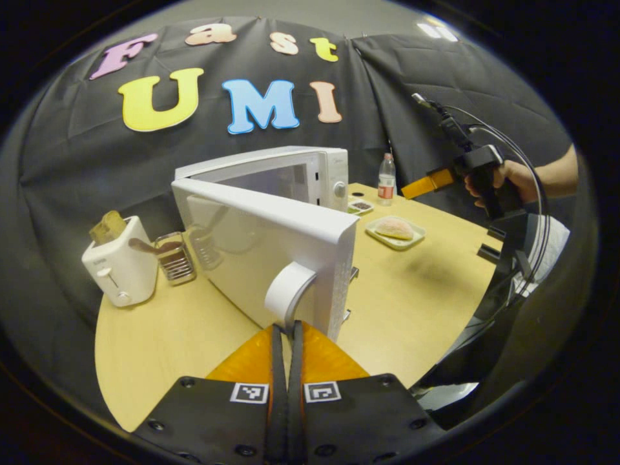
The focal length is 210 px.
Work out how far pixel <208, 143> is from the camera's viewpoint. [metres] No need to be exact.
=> 0.64 metres
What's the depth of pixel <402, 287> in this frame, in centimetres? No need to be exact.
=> 41 centimetres
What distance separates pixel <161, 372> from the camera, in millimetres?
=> 202 millimetres
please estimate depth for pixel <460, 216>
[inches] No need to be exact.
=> 38 inches
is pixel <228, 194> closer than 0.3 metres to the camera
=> yes
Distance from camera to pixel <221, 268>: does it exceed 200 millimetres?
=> yes
